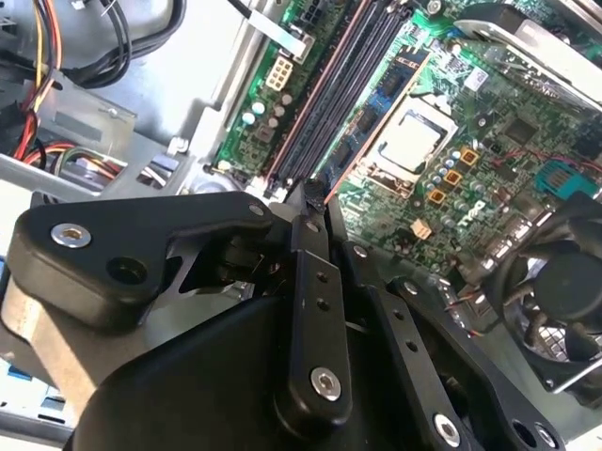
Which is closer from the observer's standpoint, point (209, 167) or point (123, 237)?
point (123, 237)

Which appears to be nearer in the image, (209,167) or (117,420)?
(117,420)

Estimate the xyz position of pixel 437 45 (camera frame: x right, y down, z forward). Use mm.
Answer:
(89, -116, 238)

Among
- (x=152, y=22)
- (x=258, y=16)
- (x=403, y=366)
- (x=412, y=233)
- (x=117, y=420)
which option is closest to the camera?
(x=117, y=420)

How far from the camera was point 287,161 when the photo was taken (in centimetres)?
27.1

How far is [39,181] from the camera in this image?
0.182m

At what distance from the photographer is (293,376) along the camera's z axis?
6.1cm

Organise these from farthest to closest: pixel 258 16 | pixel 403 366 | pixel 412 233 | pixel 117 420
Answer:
pixel 412 233, pixel 258 16, pixel 403 366, pixel 117 420

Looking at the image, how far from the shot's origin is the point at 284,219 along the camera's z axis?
4.95 inches

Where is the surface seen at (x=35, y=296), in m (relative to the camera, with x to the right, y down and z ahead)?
(-0.048, 0.013, 0.066)

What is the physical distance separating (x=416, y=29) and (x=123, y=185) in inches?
8.01

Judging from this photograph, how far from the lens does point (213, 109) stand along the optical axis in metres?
0.271

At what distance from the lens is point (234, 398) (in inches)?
2.41

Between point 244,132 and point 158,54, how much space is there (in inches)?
3.06

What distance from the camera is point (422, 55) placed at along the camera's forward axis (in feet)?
0.441

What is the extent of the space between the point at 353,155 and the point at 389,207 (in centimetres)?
16.0

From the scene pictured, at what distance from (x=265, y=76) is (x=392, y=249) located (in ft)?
0.575

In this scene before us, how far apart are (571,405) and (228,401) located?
0.237m

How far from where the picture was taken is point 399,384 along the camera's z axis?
7.2cm

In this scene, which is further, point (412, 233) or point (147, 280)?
point (412, 233)

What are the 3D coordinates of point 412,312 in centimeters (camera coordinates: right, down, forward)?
(3.2, 2.5, 10.7)

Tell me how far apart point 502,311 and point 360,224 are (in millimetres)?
120

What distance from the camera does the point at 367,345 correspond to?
0.087 m
